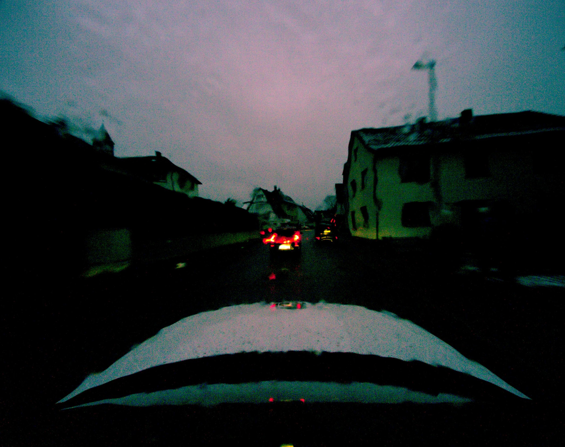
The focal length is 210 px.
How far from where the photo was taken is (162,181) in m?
29.0

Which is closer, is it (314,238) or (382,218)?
(382,218)

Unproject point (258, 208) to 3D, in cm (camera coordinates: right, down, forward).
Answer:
(-693, -334, 5262)

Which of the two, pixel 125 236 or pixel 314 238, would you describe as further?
pixel 314 238

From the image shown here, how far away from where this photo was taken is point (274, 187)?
2448 inches

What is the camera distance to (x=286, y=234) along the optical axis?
9730 millimetres

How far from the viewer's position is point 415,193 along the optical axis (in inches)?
499

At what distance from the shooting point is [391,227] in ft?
42.3

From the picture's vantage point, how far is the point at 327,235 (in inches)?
659

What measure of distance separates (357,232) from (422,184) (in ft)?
20.8

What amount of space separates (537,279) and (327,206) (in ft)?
122

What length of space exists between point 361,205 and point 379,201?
2.86 metres

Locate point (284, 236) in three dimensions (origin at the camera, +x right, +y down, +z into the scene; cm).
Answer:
(-10, 65, 977)

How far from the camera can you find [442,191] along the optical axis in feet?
40.6

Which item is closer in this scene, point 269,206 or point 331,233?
point 331,233

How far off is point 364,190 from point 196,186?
31942 millimetres

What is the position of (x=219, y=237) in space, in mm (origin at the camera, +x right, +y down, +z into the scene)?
(-4744, 1083, 15033)

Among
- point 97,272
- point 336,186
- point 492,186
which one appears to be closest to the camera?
point 97,272

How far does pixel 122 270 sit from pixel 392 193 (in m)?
13.7

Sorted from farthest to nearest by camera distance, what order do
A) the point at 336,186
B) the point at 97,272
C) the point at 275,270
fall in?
the point at 336,186, the point at 275,270, the point at 97,272

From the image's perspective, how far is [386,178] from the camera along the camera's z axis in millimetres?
12994

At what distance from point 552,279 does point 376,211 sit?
27.9 feet

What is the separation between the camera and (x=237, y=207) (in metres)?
19.3
